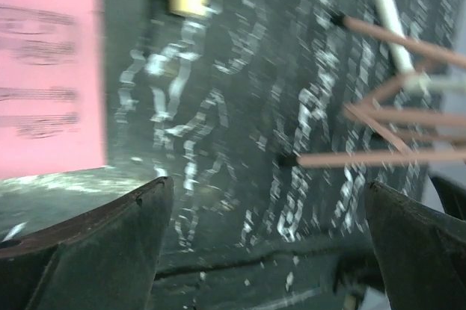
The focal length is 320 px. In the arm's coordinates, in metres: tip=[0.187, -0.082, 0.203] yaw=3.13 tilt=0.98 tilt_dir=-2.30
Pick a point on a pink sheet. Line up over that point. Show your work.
Pink sheet: pixel (32, 93)
Where the gripper would land: (115, 131)
Error right in the image ≈ -0.057 m
Error up in the image ≈ 0.035 m
Image right, in the arm's axes = (cos(yaw), sin(yaw)) = (cos(3.13), sin(3.13)) = (-1.000, 0.012)
Image up, in the arm's axes = (-sin(yaw), cos(yaw)) = (-0.012, -1.000)
Move = error right · image right + error up · image up = -0.057 · (-1.000, 0.012) + 0.035 · (-0.012, -1.000) = (0.057, -0.036) m
Goal = tip + move = (0.187, -0.082) + (0.057, -0.036) = (0.244, -0.118) m
Length of the move = √(0.057² + (-0.036)²) = 0.067 m
Lined up before the move (within 0.02 m)? 0.067 ≥ 0.02, so no
